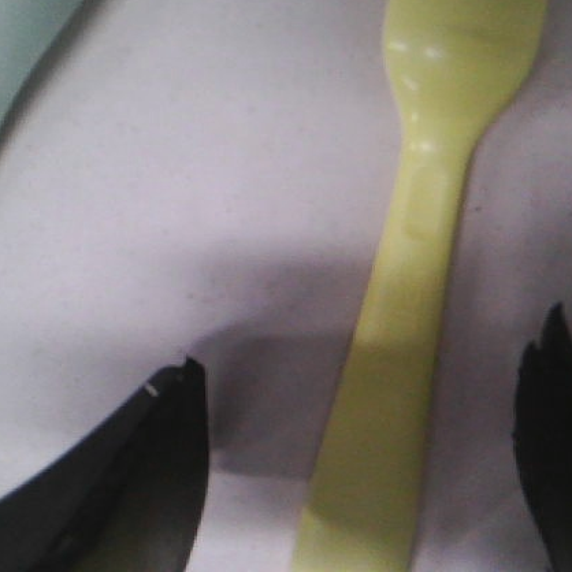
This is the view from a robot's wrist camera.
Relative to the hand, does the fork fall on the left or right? Right.
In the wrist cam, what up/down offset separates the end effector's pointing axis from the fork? Up by 0.065 metres.
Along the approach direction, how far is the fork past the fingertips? About 0.018 metres.
